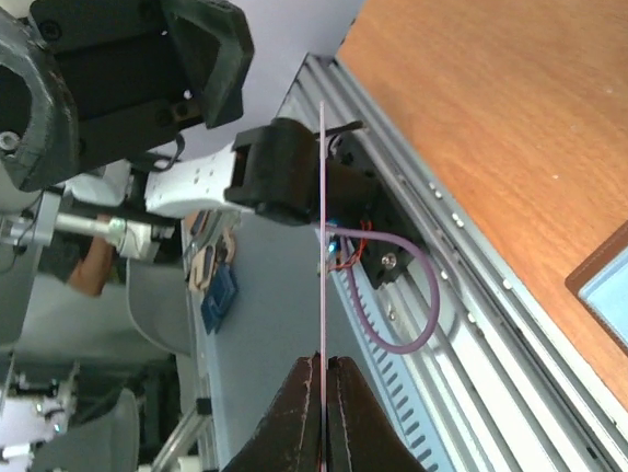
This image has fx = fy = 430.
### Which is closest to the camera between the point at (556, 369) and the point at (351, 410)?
the point at (351, 410)

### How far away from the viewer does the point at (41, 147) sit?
about 142 millimeters

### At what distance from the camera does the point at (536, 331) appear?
about 282 millimeters

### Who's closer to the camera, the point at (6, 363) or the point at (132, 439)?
the point at (132, 439)

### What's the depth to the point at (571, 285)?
about 264 millimeters

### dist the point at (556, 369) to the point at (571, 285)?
about 54 millimeters

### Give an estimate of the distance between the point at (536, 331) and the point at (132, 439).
about 1309 millimeters

